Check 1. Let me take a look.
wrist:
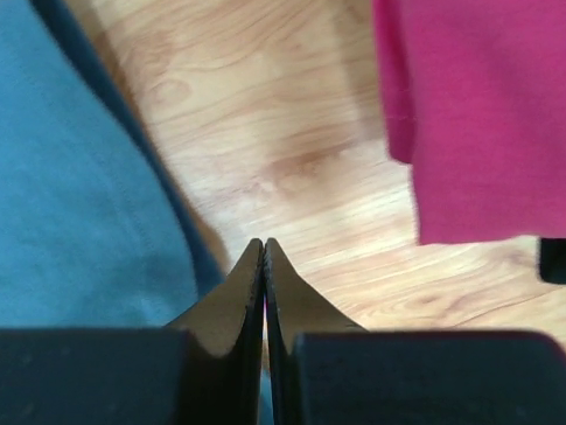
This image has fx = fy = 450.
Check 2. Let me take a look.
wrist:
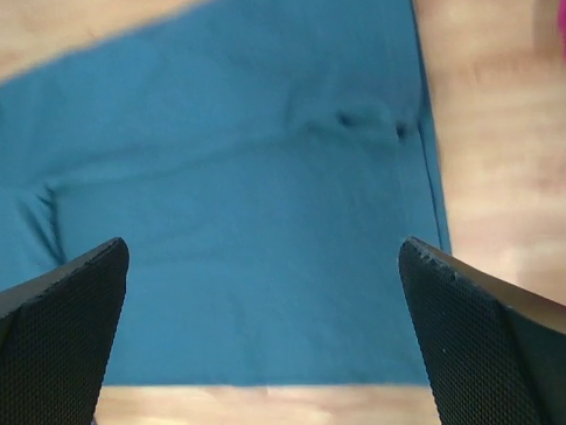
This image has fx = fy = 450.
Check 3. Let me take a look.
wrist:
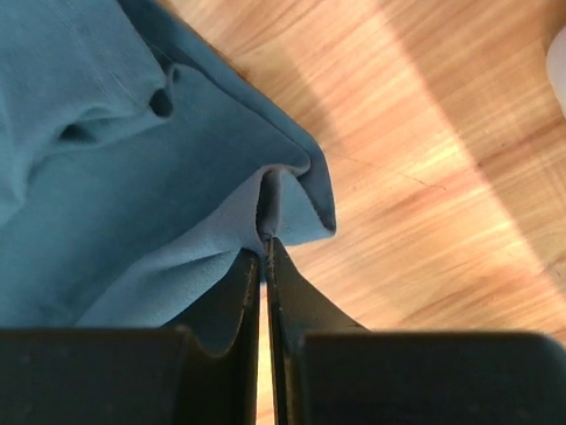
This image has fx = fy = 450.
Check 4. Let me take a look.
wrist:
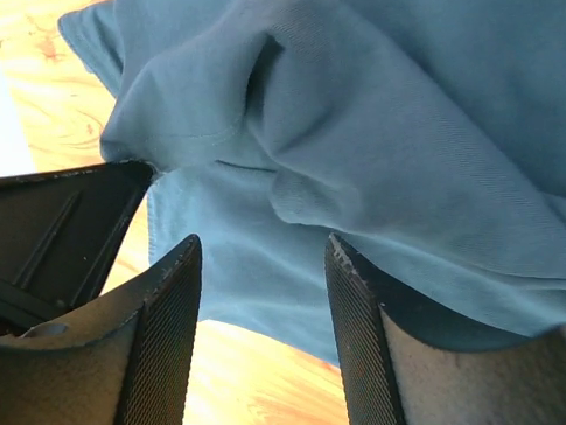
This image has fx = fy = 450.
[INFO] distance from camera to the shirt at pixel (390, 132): 13 centimeters
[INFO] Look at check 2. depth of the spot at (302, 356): 39 centimeters
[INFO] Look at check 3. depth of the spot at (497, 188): 24 centimeters
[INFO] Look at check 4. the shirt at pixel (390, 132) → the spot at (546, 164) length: 4 centimeters
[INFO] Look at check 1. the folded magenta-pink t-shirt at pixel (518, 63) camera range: 8 centimeters
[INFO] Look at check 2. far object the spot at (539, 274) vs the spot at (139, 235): the spot at (139, 235)
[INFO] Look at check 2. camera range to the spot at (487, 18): 31 centimeters
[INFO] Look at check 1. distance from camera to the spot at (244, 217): 18 centimeters
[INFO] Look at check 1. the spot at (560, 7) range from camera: 8 centimeters
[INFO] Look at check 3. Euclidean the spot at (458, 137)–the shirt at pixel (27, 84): 19 centimeters
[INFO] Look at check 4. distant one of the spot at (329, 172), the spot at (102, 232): the spot at (102, 232)
